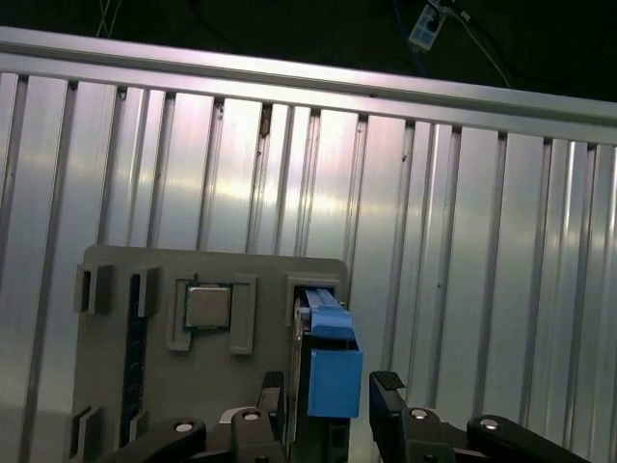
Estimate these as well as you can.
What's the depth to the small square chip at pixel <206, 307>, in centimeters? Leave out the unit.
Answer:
29.0
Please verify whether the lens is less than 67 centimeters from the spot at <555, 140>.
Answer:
yep
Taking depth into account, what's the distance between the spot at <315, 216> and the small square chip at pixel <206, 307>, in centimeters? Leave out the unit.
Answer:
11.1
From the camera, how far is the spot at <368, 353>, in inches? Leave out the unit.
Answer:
12.2
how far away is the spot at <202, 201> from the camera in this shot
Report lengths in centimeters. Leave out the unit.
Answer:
31.2
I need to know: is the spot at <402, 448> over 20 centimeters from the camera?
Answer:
nope
